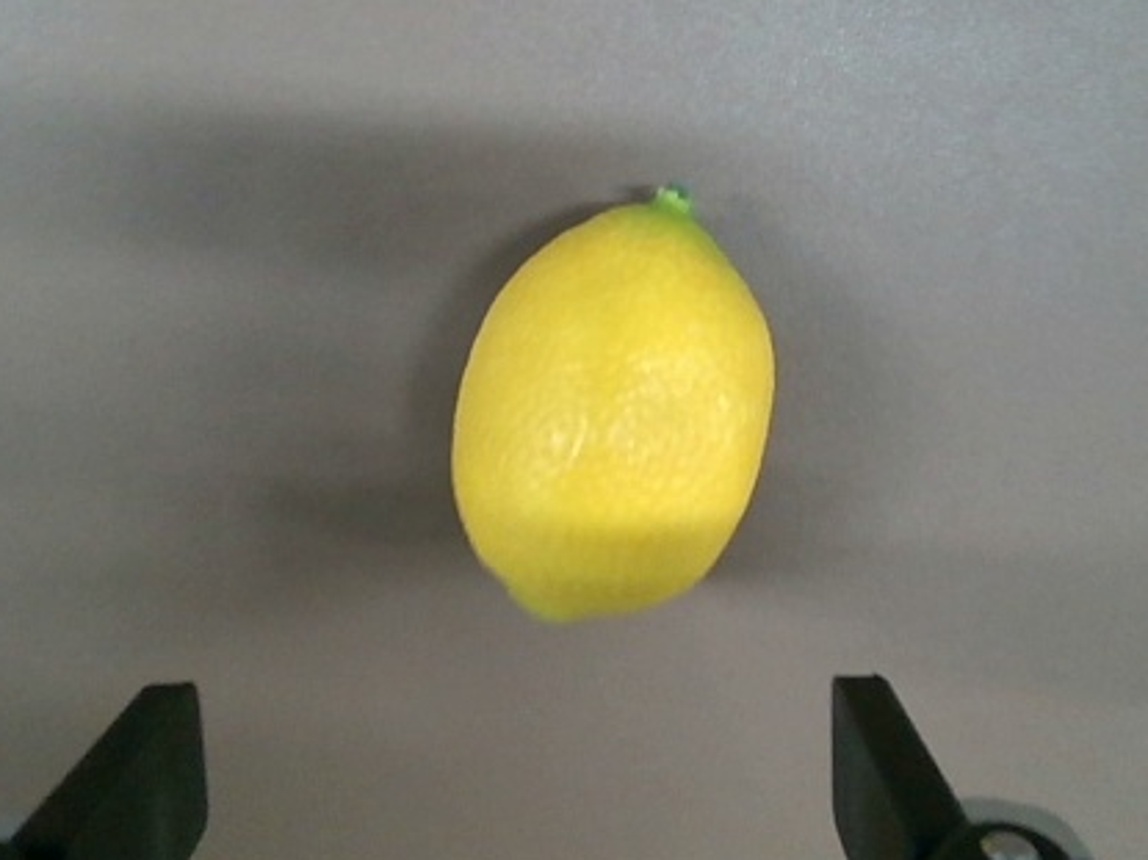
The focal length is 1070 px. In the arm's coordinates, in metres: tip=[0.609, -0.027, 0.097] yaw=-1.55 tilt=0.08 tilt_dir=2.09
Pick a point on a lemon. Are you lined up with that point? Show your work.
Lemon: at (612, 413)
Spot straight below the gripper: (554, 556)
Offset right in the image ≈ 0.013 m
Offset up in the image ≈ 0.030 m
Image right, in the arm's axes = (cos(yaw), sin(yaw)) = (cos(-1.55), sin(-1.55)) = (0.021, -1.000)
Image up, in the arm's axes = (-sin(yaw), cos(yaw)) = (1.000, 0.021)
Move = offset right * image right + offset up * image up = 0.013 * (0.021, -1.000) + 0.030 * (1.000, 0.021) = (0.030, -0.012) m
Goal = tip + move = (0.609, -0.027) + (0.030, -0.012) = (0.639, -0.039) m
Distance to move = sqrt(0.030^2 + (-0.012)^2) = 0.032 m
Lined up (within 0.02 m)? 0.032 >= 0.02, so no
